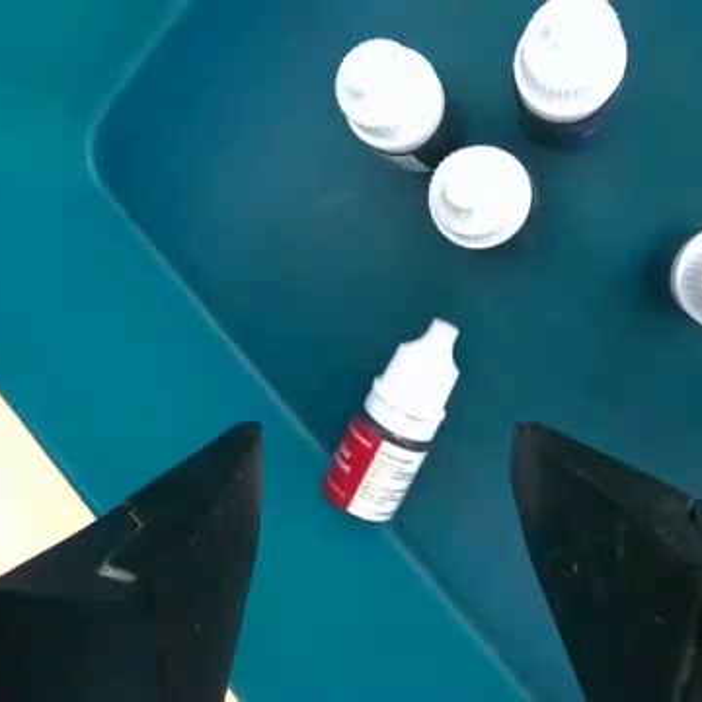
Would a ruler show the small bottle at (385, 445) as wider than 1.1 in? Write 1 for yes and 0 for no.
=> 0
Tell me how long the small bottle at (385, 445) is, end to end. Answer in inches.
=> It measures roughly 1.9 in.
